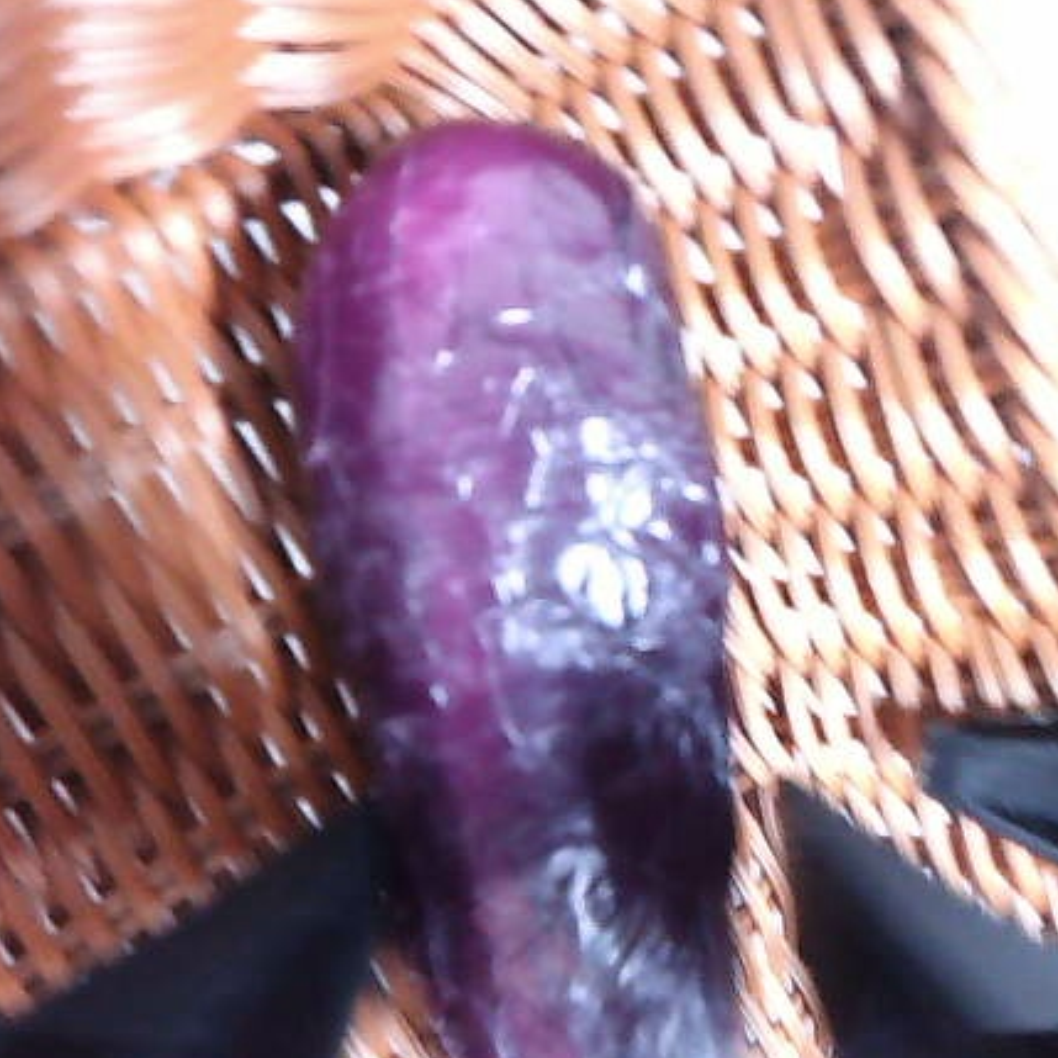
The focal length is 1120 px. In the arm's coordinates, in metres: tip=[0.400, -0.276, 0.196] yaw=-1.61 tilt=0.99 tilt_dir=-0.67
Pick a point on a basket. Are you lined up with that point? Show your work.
Basket: pixel (65, 709)
Going straight down, the gripper lands at: (585, 807)
Gap right in the picture: about -0.050 m
Gap up in the picture: about 0.009 m
Picture right, in the arm's axes = (cos(yaw), sin(yaw)) = (cos(-1.61), sin(-1.61)) = (-0.039, -0.999)
Picture up, in the arm's axes = (-sin(yaw), cos(yaw)) = (0.999, -0.039)
Move = gap right * picture right + gap up * picture up = -0.050 * (-0.039, -0.999) + 0.009 * (0.999, -0.039) = (0.011, 0.050) m
Target = tip + move = (0.400, -0.276) + (0.011, 0.050) = (0.411, -0.226) m
Length of the move = sqrt(0.011^2 + 0.050^2) = 0.051 m
Lined up (within 0.02 m)? 0.051 >= 0.02, so no
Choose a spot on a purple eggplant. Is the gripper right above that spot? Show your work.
Purple eggplant: pixel (521, 553)
Going straight down, the gripper lands at: (585, 807)
Gap right in the picture: about -0.034 m
Gap up in the picture: about 0.014 m
Picture right, in the arm's axes = (cos(yaw), sin(yaw)) = (cos(-1.61), sin(-1.61)) = (-0.039, -0.999)
Picture up, in the arm's axes = (-sin(yaw), cos(yaw)) = (0.999, -0.039)
Move = gap right * picture right + gap up * picture up = -0.034 * (-0.039, -0.999) + 0.014 * (0.999, -0.039) = (0.015, 0.033) m
Target = tip + move = (0.400, -0.276) + (0.015, 0.033) = (0.415, -0.243) m
Length of the move = sqrt(0.015^2 + 0.033^2) = 0.036 m
Lined up (within 0.02 m)? 0.036 >= 0.02, so no
